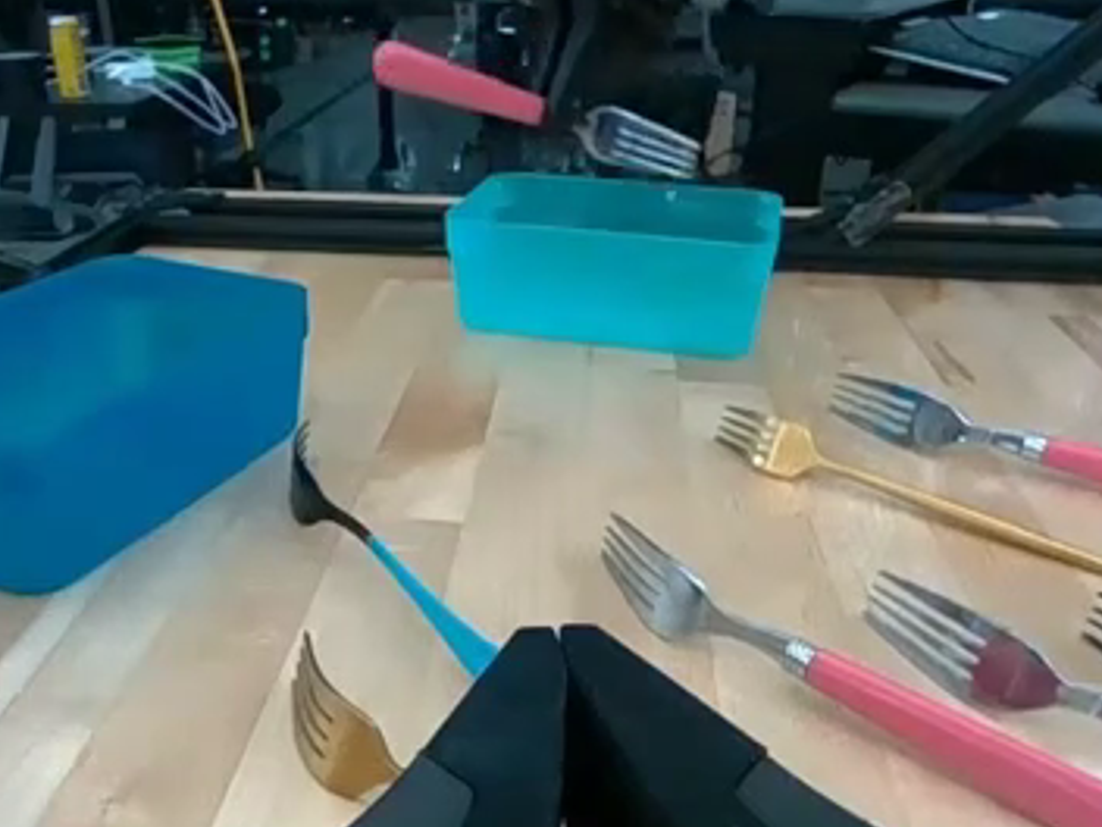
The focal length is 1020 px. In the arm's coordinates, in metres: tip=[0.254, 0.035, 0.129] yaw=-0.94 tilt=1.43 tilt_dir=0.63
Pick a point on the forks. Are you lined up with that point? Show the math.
Forks: at (950, 668)
Spot straight below the gripper: below the picture
Error right in the picture: about 0.147 m
Error up in the picture: about 0.169 m
Picture right, in the arm's axes = (cos(yaw), sin(yaw)) = (cos(-0.94), sin(-0.94)) = (0.590, -0.808)
Picture up, in the arm's axes = (-sin(yaw), cos(yaw)) = (0.808, 0.590)
Move = error right * picture right + error up * picture up = 0.147 * (0.590, -0.808) + 0.169 * (0.808, 0.590) = (0.223, -0.019) m
New position = tip + move = (0.254, 0.035) + (0.223, -0.019) = (0.477, 0.016) m
Length of the move = sqrt(0.223^2 + (-0.019)^2) = 0.224 m
Lined up (within 0.02 m)? 0.224 >= 0.02, so no
